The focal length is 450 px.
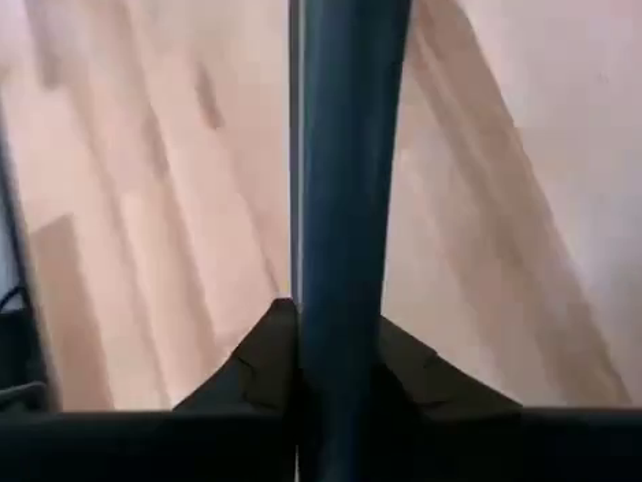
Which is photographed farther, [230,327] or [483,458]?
[230,327]

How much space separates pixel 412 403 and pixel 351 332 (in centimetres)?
1.3

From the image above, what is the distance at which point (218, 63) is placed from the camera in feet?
0.817

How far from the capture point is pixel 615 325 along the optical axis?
180 millimetres

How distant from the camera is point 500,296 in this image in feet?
0.638

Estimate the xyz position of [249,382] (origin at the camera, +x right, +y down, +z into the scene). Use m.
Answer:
(-0.010, 0.021, 0.063)

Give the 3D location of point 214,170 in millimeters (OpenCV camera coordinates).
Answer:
(-61, -40, 248)

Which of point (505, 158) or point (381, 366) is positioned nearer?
point (381, 366)

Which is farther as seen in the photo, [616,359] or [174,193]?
[174,193]

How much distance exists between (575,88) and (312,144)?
173 millimetres

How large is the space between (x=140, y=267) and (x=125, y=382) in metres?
0.073

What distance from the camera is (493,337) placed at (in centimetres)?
19.5

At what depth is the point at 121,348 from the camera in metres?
0.267

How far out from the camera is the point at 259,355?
0.072 m

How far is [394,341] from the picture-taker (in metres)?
0.081

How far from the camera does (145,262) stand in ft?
0.860

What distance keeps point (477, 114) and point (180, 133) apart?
0.162 meters

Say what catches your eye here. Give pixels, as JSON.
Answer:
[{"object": "hanger", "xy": [340, 290]}]
